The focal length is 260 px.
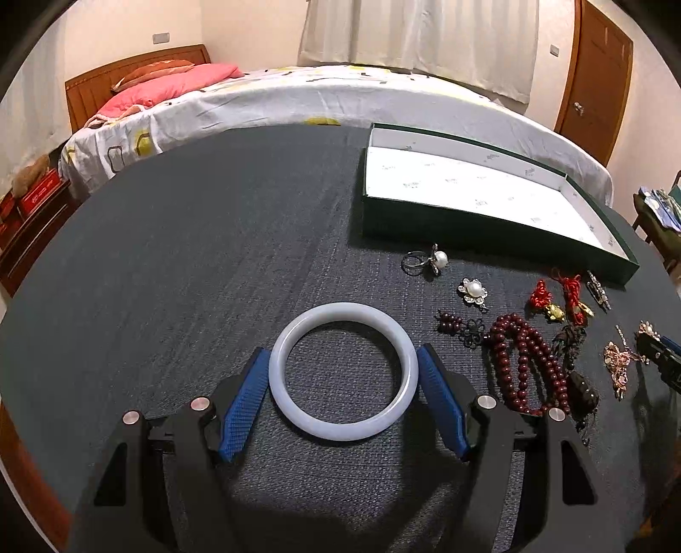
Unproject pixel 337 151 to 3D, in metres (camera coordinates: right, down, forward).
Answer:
(-0.008, -0.184, 0.327)

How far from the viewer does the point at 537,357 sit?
11.9 cm

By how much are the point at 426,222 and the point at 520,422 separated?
0.138 meters

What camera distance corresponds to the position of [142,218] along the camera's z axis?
8.49 inches

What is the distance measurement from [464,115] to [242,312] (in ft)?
1.881

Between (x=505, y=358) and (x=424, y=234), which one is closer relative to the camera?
(x=505, y=358)

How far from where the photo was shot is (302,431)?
0.103 metres

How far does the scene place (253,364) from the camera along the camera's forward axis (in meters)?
0.100

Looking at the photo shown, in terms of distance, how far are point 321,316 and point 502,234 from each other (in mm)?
141

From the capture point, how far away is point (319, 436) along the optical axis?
0.097 meters

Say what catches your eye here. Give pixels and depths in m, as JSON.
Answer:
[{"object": "dark cloth-covered table", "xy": [191, 264], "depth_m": 0.169}]

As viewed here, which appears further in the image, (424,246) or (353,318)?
(424,246)

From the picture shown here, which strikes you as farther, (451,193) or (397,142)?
(397,142)

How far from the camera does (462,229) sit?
0.168m

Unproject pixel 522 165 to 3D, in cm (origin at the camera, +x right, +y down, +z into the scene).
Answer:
(26.9, -17.9, 29.4)

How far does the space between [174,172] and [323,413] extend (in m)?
0.377

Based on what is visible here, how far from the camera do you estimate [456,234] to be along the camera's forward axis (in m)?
0.173

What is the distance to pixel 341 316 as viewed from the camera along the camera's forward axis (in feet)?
0.449
